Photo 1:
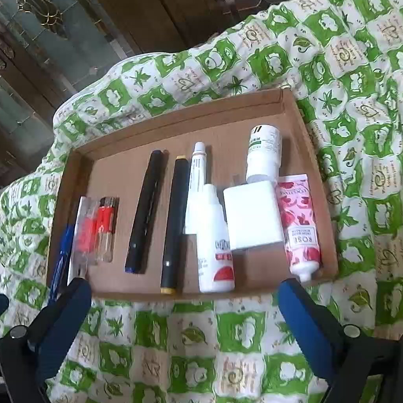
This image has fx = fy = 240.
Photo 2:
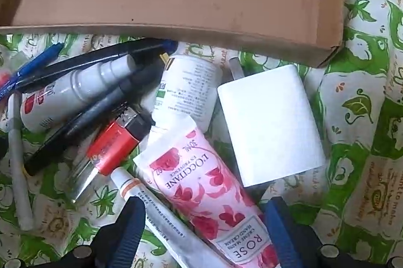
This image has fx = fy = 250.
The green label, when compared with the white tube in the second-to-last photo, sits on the right.
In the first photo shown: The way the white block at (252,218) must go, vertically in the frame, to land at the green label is up.
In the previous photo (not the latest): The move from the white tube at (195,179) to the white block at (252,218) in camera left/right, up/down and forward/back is 0.044 m to the right, 0.039 m down and 0.054 m back.
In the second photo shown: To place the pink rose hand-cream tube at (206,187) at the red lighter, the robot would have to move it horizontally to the left in the image.
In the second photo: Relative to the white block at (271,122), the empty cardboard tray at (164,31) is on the left in the image.
